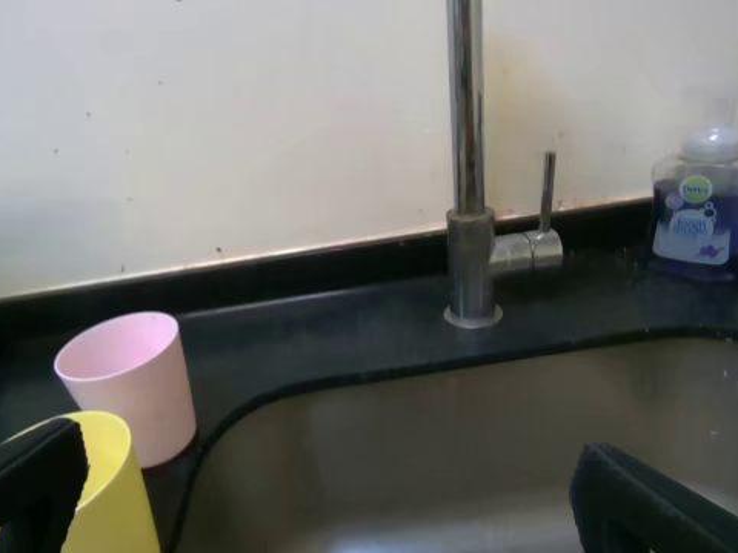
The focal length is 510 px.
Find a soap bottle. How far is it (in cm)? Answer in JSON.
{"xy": [708, 182], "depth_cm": 43.1}
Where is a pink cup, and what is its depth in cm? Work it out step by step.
Position in the image: (106, 360)
Endpoints: (111, 319), (140, 464)
Size in pixels = sqrt((140 - 111)^2 + (464 - 319)^2) = 148 px
Physical size: about 9.8 cm
Depth = focal length * physical size / size in pixels = 510 * 9.8 / 148 = 33.8 cm
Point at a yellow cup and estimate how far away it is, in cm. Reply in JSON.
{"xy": [113, 527], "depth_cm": 20.9}
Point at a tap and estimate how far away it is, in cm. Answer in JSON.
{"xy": [486, 255], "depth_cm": 40.5}
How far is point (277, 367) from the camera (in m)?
0.415
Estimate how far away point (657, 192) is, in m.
0.468
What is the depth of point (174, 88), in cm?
44.4
